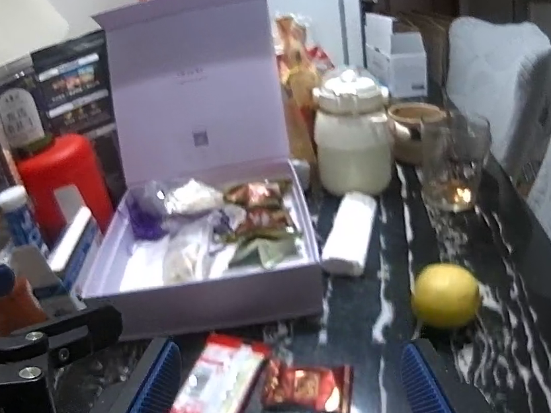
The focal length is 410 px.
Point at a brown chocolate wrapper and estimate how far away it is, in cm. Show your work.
Position in the image: (294, 388)
Endpoints: (264, 384), (351, 391)
Span in pixels = √((351 − 264)² + (391 − 384)²) = 87 px
Real span ≈ 6.6 cm
Distance = focal length × real span ÷ span in pixels = 410 × 6.6 ÷ 87 = 31.1 cm
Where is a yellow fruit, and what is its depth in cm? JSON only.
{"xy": [444, 301], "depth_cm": 30.7}
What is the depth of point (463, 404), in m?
0.080
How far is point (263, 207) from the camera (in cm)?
42.1
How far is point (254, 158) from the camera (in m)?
0.517
